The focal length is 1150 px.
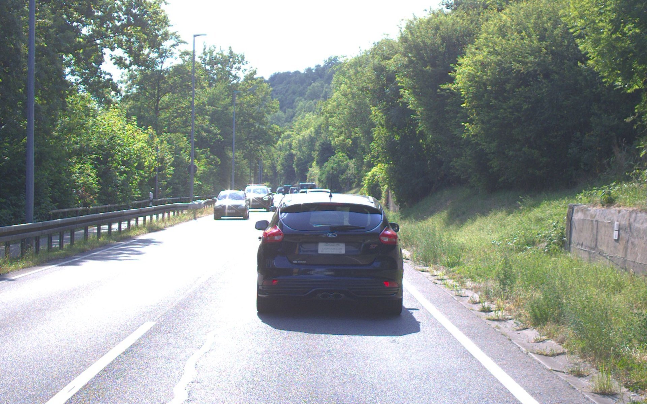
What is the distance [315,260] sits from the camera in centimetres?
1325

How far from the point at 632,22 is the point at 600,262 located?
7.57 m

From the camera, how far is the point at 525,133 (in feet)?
107

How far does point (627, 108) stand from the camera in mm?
29305

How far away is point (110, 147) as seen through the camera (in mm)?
54239

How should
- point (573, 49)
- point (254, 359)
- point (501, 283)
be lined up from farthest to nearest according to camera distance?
point (573, 49)
point (501, 283)
point (254, 359)

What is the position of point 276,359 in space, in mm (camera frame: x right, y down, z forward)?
(-391, 1416, 10162)

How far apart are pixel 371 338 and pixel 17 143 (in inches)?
1059

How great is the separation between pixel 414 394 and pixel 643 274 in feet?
27.1

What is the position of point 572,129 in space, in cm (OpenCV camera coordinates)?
(677, -185, 3114)

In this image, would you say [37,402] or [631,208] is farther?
[631,208]

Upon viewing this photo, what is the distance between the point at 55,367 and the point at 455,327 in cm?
495

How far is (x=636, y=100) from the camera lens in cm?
2825

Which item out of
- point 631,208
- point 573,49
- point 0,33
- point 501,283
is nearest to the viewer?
point 501,283

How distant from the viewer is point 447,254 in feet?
75.9

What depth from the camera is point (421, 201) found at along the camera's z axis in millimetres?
51097

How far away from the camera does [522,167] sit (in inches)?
1353

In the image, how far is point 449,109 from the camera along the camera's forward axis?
40519mm

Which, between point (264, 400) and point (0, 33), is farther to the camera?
point (0, 33)

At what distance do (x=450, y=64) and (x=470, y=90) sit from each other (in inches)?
115

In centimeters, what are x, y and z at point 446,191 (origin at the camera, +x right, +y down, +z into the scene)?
(542, -28, 4998)

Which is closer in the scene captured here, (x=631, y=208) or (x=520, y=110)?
(x=631, y=208)

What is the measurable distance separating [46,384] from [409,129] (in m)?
43.4
